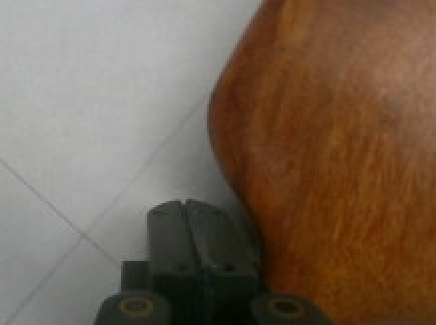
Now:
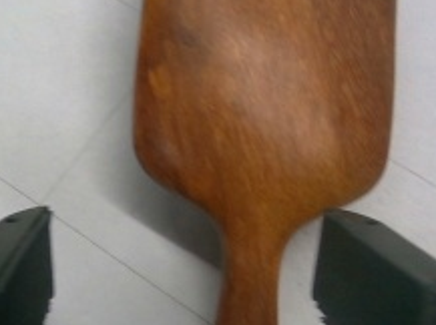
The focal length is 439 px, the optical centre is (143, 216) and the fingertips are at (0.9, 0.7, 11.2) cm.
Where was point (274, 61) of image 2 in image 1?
out of view
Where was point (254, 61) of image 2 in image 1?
out of view
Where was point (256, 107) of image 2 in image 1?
[419, 123]
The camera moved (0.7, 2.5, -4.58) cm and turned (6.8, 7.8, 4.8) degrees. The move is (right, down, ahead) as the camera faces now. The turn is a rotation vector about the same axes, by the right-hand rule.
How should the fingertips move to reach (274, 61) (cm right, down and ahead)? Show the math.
Match in image 1: out of view, so can't triangulate
Depth ~ 13.1 cm
Right of the camera = (x - centre x) * depth / focal length = (274 - 143) * 13.1 / 439 = 3.9 cm
Down from the camera = (y - centre y) * depth / focal length = (61 - 216) * 13.1 / 439 = -4.6 cm
Offset = (right, down, depth) - fingertips = (3.9, -4.6, 13.1) - (0.9, 0.7, 11.2) = (3.0, -5.3, 1.9) cm
Is that point where the fingertips would close? no
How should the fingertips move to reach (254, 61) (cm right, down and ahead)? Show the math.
Match in image 1: out of view, so can't triangulate
Depth ~ 13.1 cm
Right of the camera = (x - centre x) * depth / focal length = (254 - 143) * 13.1 / 439 = 3.3 cm
Down from the camera = (y - centre y) * depth / focal length = (61 - 216) * 13.1 / 439 = -4.6 cm
Offset = (right, down, depth) - fingertips = (3.3, -4.6, 13.1) - (0.9, 0.7, 11.2) = (2.4, -5.3, 1.9) cm
Is that point where the fingertips would close? no
